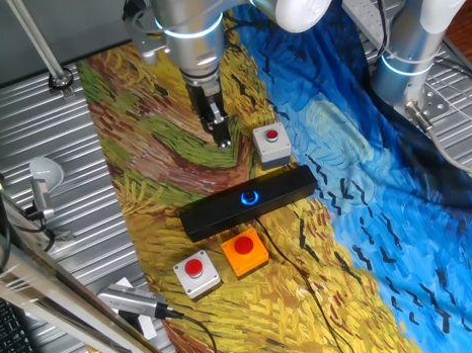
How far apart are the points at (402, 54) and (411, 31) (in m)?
0.066
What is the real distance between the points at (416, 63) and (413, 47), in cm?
5.3
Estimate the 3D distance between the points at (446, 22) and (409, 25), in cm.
7.4
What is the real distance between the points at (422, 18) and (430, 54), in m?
0.125
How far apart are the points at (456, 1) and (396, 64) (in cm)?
19.6
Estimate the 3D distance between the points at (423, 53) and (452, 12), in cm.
10.8
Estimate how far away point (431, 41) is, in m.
0.996
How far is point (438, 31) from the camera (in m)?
0.974
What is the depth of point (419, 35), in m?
0.975
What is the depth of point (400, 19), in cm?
98.3
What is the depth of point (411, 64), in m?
1.050
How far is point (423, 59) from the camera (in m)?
1.041
